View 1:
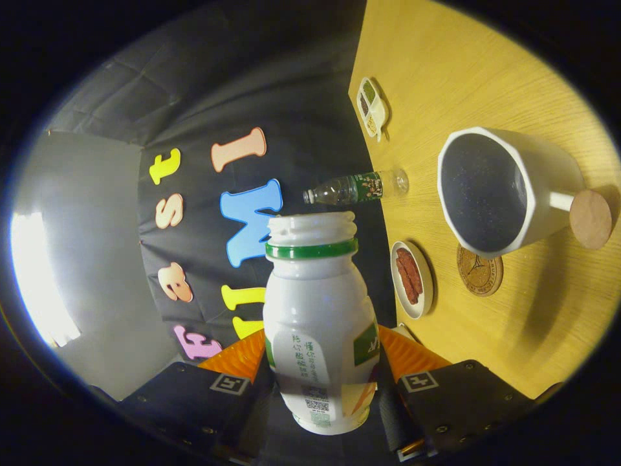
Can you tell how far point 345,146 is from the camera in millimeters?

686

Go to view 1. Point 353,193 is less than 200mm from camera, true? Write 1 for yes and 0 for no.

0

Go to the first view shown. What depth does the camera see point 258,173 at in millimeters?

724

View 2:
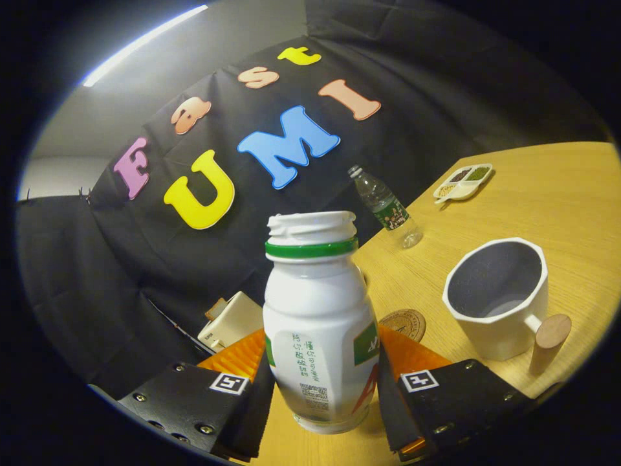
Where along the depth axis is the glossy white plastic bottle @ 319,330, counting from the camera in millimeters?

73

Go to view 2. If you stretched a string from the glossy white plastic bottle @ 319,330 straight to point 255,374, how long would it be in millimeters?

41

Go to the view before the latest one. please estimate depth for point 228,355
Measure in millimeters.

86

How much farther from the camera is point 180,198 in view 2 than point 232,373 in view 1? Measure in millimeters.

659

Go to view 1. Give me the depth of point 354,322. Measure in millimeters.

77

